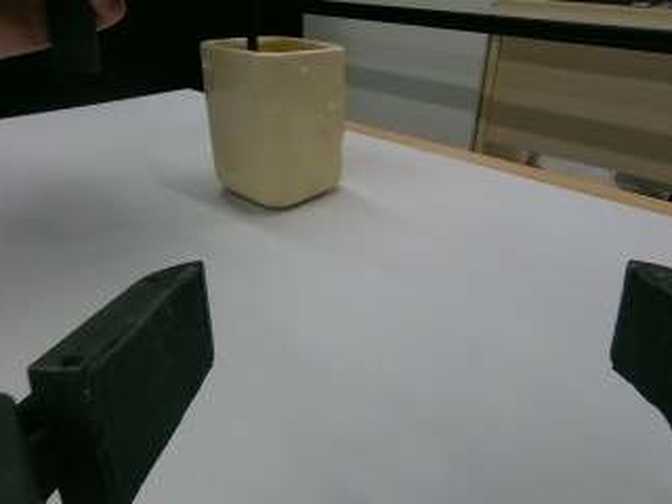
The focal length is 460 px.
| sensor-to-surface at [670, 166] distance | 118.7 cm |
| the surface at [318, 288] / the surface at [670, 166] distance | 134.5 cm |
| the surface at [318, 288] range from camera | 25.7 cm |
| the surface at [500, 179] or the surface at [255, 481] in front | the surface at [255, 481] |
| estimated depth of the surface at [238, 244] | 30.0 cm |
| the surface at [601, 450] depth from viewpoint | 16.4 cm |
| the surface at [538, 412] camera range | 18.0 cm |
